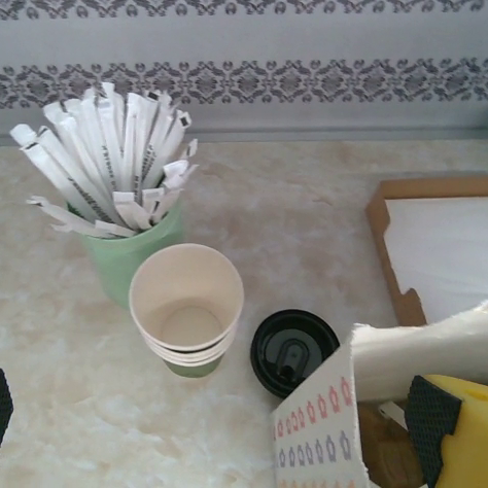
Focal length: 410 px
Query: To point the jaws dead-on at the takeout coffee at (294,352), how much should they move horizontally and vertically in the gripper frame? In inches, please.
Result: right: 4 inches and down: 8 inches
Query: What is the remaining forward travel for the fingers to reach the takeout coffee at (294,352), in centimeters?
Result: 26 centimeters
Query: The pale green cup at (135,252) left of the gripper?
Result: yes
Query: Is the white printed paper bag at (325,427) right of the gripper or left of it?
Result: right
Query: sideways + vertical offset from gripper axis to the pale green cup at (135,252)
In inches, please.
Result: left: 3 inches and down: 4 inches
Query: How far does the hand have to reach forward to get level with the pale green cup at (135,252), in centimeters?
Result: 25 centimeters
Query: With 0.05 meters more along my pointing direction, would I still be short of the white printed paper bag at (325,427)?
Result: yes
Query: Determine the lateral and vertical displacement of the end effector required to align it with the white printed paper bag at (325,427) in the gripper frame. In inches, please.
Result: right: 3 inches and down: 4 inches
